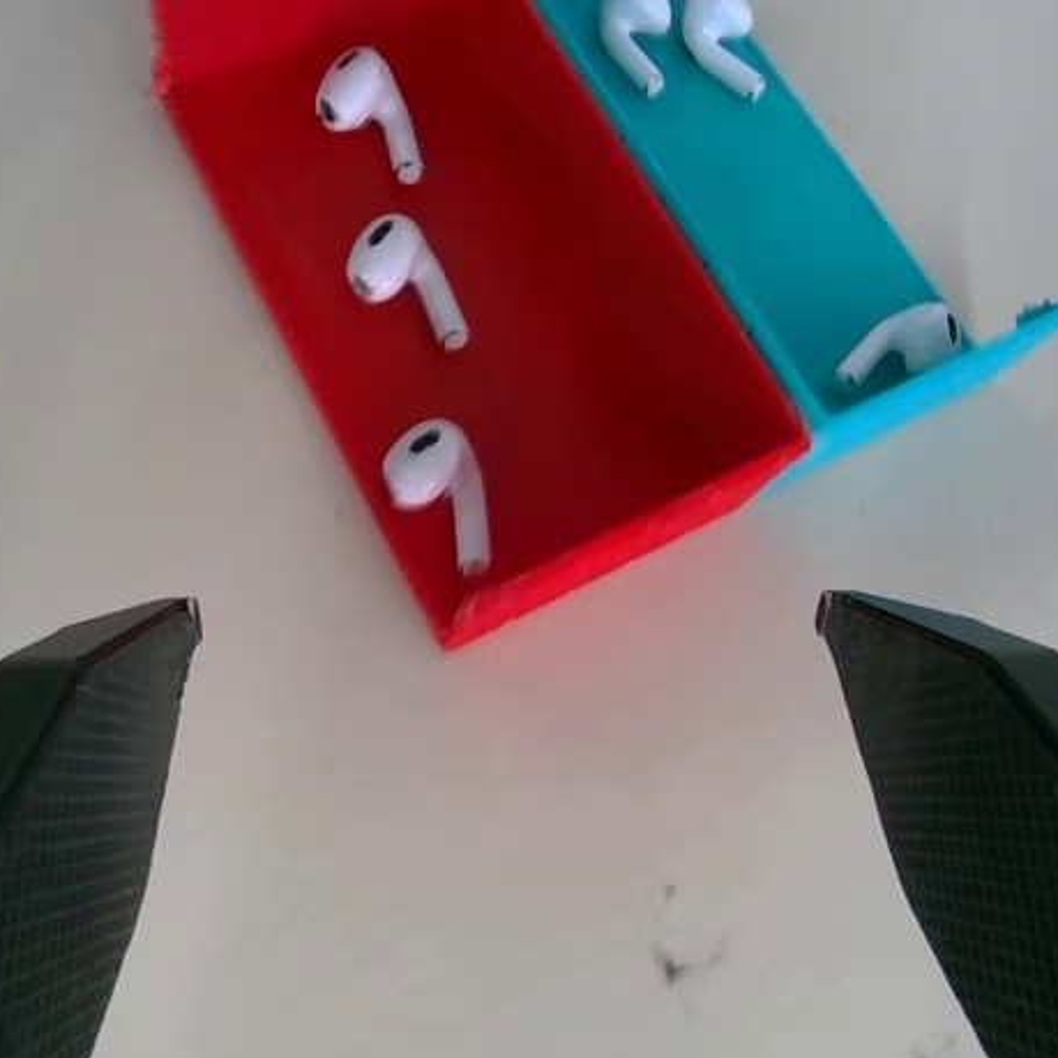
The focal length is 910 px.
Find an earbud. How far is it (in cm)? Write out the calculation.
Location: (356, 93)
Edge pixels: (330, 68), (421, 159)
Size in the image = √((421 - 330)² + (159 - 68)²) = 129 px
Physical size ≈ 3.9 cm
Distance = focal length · physical size / size in the image = 910 · 3.9 / 129 = 27.5 cm
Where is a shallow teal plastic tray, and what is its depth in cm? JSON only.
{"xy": [750, 155], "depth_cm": 28.7}
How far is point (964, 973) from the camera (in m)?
0.07
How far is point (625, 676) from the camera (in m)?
0.23
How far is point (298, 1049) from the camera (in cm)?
19.6
